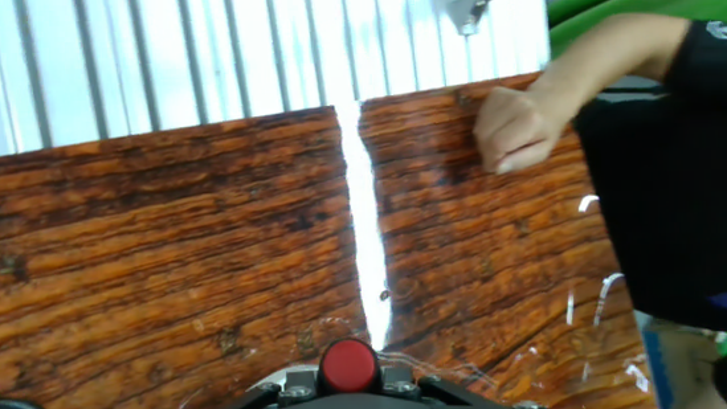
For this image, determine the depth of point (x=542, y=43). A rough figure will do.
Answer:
roughly 0.74 meters
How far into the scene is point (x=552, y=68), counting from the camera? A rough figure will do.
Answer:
roughly 0.73 meters
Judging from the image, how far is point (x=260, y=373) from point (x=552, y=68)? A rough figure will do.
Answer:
roughly 0.49 meters
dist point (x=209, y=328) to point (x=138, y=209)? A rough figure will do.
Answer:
roughly 0.11 meters
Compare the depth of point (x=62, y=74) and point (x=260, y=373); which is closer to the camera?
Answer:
point (x=62, y=74)
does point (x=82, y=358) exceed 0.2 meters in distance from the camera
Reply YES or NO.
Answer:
YES
